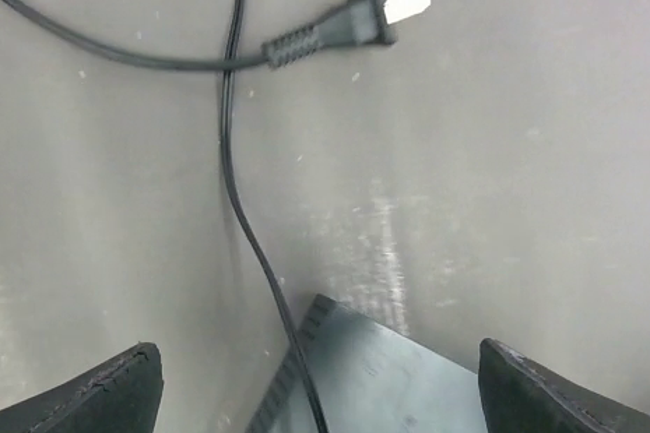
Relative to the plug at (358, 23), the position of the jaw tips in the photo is lower.
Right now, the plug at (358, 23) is 10.7 centimeters from the gripper tips.
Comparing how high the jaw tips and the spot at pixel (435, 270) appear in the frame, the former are lower.
